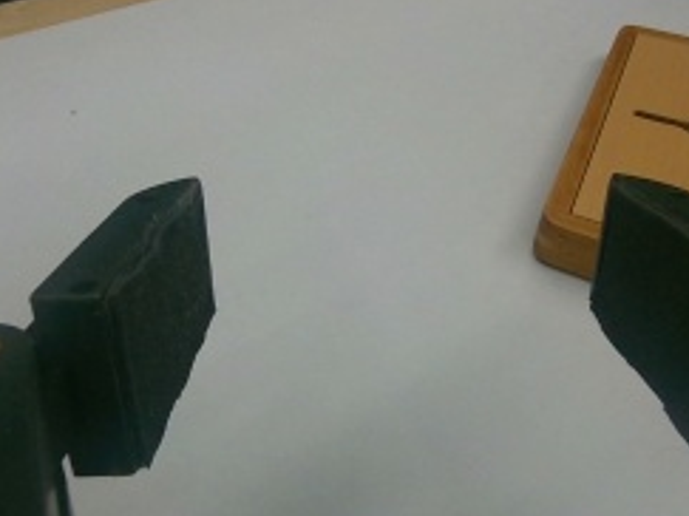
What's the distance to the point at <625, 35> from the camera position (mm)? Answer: roughly 317 mm
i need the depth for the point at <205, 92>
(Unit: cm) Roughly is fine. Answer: roughly 31 cm
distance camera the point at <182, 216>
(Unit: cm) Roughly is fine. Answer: roughly 9 cm
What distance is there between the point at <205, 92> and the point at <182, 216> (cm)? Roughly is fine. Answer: roughly 23 cm
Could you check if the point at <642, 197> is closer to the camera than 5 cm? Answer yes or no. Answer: no
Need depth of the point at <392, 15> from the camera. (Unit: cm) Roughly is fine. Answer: roughly 38 cm
